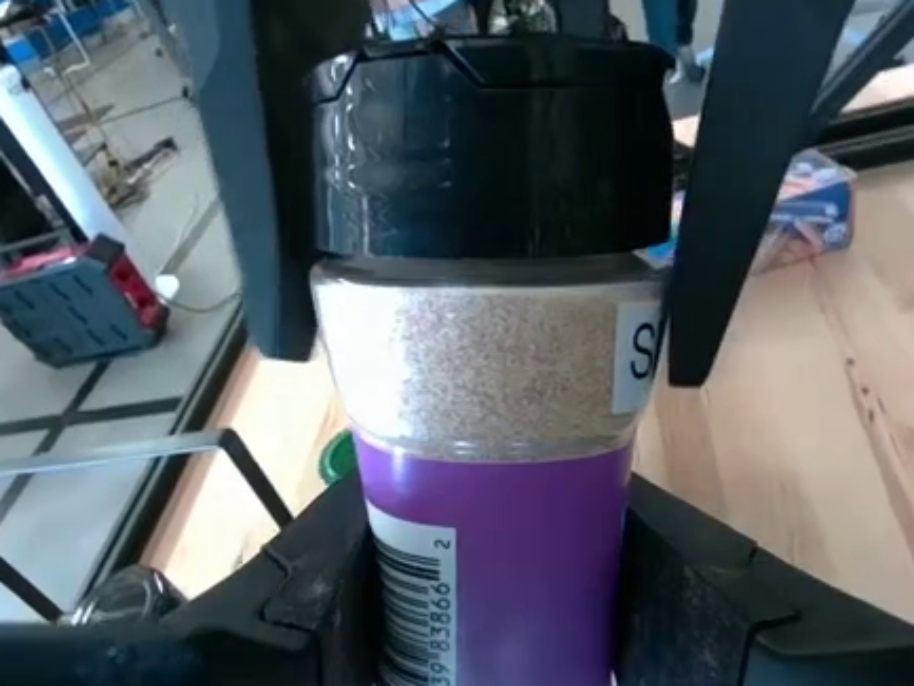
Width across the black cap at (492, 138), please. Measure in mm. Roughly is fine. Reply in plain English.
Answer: Somewhere near 20 mm.
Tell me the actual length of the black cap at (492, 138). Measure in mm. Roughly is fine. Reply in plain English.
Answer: close to 38 mm
